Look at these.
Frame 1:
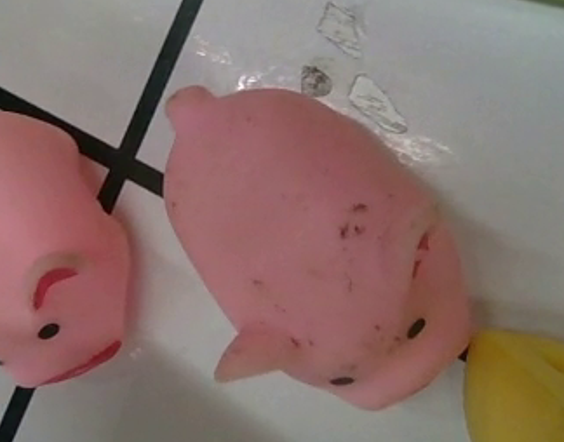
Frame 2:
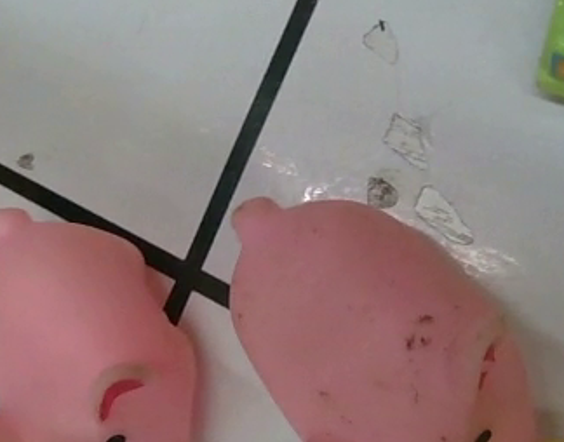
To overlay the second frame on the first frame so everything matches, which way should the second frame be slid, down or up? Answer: Up.
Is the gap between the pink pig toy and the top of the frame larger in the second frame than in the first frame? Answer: Yes.
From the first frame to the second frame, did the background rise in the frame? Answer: No.
